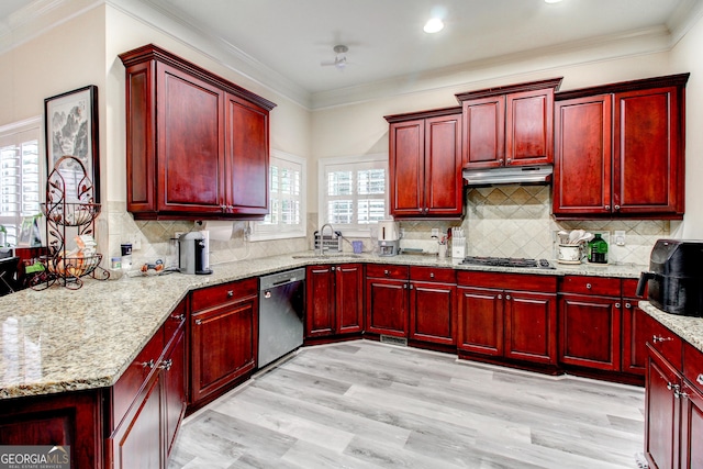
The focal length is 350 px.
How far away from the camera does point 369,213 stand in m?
4.59

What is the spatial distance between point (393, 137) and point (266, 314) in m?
2.37

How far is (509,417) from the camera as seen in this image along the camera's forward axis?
2443mm

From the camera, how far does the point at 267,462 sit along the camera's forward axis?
2006mm

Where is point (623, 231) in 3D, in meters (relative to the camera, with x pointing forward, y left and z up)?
(3.42, -2.62, 0.03)

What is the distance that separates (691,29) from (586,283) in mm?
2230

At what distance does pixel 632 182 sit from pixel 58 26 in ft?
16.3

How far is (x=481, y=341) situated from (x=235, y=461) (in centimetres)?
234

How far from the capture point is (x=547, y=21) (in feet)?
10.3

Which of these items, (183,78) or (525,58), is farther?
(525,58)

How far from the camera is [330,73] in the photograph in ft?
13.8

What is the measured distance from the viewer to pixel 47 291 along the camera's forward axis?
82.1 inches

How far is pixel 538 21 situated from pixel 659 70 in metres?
1.27

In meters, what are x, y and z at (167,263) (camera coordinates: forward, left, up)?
(2.94, 1.53, -0.24)

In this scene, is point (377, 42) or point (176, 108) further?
point (377, 42)

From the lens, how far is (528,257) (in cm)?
376

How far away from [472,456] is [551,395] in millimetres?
1112

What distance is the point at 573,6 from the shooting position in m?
2.90

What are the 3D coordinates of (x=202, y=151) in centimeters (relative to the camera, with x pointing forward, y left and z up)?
(285, 119, 67)

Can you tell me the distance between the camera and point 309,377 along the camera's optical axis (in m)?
3.10
